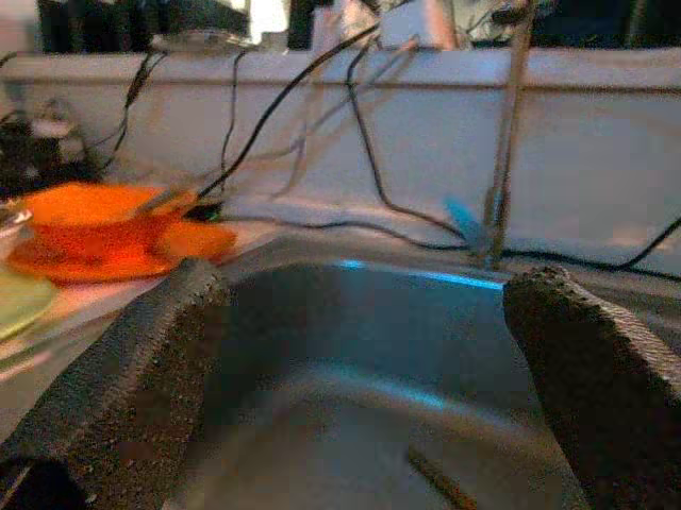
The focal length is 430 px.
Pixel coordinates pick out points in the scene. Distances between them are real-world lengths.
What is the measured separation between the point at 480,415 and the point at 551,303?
45.2cm

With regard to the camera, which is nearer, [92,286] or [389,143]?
[92,286]

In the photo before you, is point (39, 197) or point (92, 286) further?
point (39, 197)

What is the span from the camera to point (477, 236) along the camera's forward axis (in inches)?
18.53

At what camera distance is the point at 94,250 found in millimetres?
424

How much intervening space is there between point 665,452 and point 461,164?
19.16 inches

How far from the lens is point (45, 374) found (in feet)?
0.864

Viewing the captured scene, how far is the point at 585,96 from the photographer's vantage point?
0.446m

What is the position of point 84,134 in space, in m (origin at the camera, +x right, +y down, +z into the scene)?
(-0.451, -0.206, 0.752)

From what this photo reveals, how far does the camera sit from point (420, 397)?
1.660ft

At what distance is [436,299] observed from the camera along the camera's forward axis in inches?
18.92

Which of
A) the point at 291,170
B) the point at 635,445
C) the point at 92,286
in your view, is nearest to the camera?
the point at 635,445

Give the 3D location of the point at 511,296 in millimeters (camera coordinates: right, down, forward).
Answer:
(39, 11, 96)

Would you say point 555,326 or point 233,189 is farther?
point 233,189

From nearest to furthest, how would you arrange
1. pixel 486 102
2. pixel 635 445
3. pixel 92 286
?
pixel 635 445
pixel 92 286
pixel 486 102

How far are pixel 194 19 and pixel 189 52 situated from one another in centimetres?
12.8

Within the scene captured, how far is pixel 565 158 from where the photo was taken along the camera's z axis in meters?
0.474

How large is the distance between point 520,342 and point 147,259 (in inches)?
17.05

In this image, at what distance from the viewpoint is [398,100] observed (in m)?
0.522

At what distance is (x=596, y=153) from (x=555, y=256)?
123mm

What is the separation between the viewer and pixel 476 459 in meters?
0.448

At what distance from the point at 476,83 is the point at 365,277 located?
0.251 meters

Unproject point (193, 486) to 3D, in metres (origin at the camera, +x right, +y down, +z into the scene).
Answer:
(-0.135, 0.220, 0.393)
